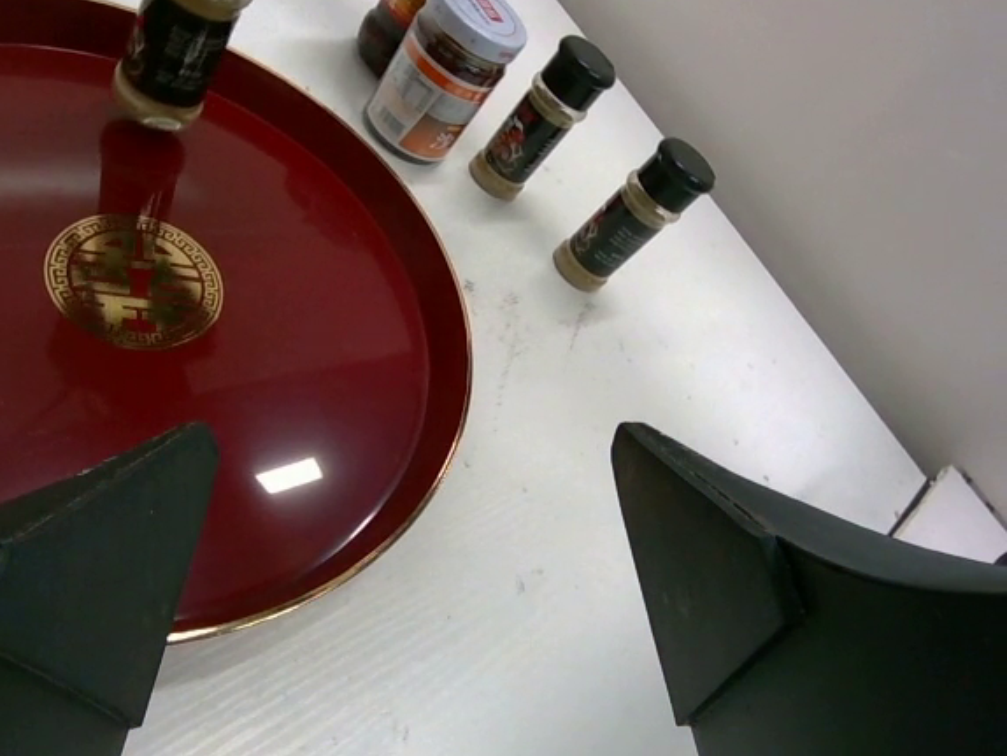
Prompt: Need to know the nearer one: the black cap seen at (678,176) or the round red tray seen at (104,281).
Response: The nearer one is the round red tray.

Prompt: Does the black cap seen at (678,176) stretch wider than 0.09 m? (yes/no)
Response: No.

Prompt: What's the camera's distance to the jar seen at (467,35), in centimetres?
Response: The depth is 36.5 cm.

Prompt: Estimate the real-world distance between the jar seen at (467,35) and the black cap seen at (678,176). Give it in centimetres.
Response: I get 14.1 cm.

